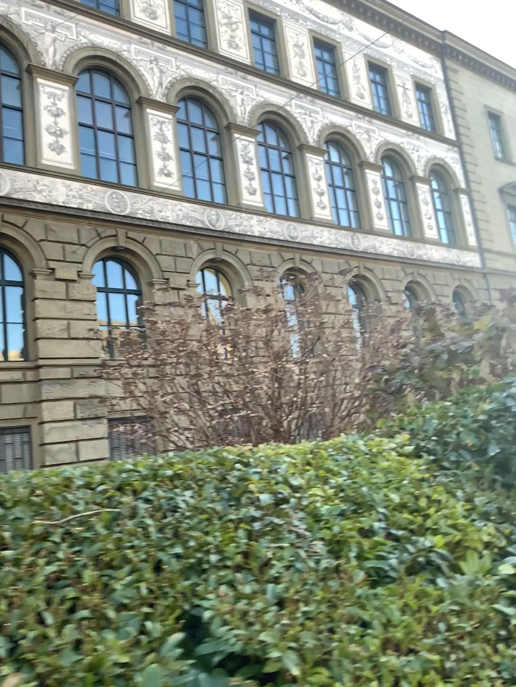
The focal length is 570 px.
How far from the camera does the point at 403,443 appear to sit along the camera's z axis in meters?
2.49

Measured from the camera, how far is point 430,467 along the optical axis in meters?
2.28

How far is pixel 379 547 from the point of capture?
5.31 ft

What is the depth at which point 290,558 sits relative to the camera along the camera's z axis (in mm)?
1477

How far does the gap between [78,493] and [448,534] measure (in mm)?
1129

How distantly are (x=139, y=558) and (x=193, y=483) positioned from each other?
18.5 inches

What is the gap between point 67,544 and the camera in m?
1.37

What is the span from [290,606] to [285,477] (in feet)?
2.24

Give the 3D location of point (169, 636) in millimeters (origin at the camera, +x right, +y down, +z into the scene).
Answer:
(-174, 599, 1134)

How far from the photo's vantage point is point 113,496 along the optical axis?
5.41ft

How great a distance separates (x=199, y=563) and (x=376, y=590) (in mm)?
443

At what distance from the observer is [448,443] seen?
2.44 meters

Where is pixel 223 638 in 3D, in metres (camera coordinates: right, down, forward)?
(-0.07, 0.62, 1.16)

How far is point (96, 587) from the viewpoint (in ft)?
4.04

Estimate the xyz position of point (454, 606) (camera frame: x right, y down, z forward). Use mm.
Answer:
(494, 678, 1424)

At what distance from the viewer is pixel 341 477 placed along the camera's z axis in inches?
79.1
